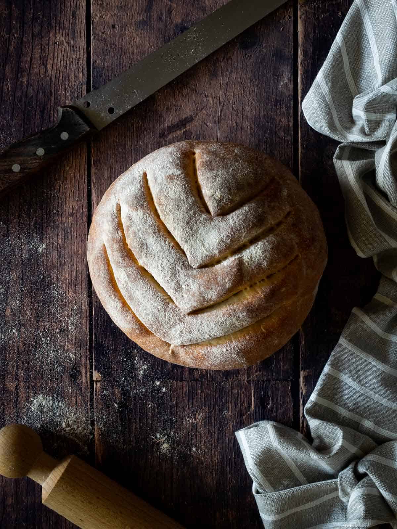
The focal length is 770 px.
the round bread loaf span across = 20 centimetres
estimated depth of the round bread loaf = 67 centimetres
